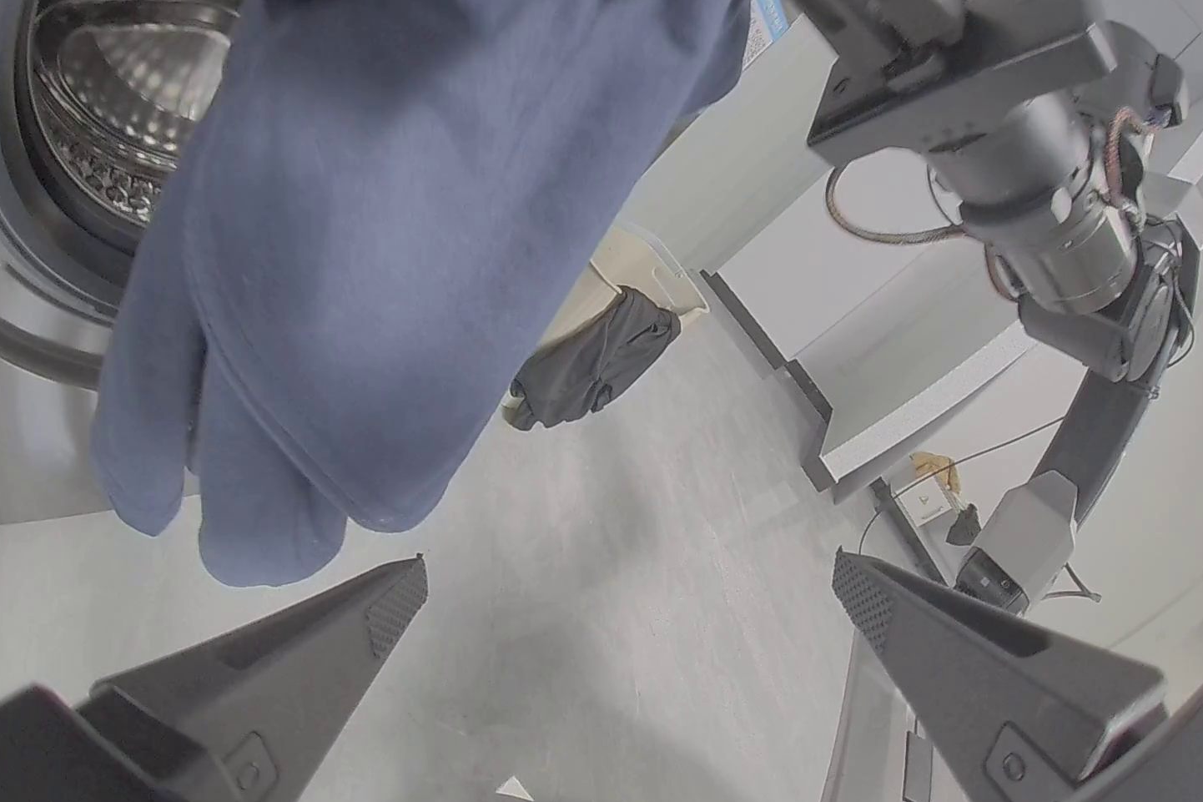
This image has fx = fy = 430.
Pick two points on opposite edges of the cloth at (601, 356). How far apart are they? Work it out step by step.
Physical size: about 34.1 cm
Opposite edges: (513, 424), (664, 308)
Size in the image = sqrt((664 - 513)^2 + (424 - 308)^2) = 190 px
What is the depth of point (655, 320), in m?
0.749
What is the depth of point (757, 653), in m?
0.833
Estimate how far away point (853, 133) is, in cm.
12.6
